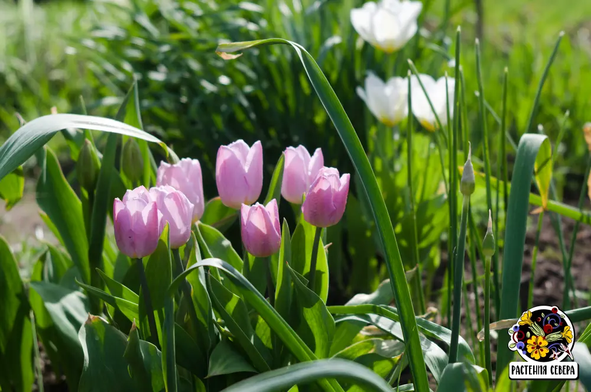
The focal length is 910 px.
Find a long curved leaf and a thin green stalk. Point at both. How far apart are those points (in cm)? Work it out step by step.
Long curved leaf: pixel (516, 235), depth ~ 68.9 cm
Thin green stalk: pixel (485, 154), depth ~ 85.4 cm
Gap in the image plane ~ 7.0 cm
Depth gap = 85.4 - 68.9 = 16.5 cm
Straight-line distance = sqrt(gap in the image plane**2 + depth gap**2) = sqrt(7.0**2 + 16.5**2) = 17.9 cm
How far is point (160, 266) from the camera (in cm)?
76.2
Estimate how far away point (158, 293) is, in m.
0.78
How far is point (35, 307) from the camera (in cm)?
92.0
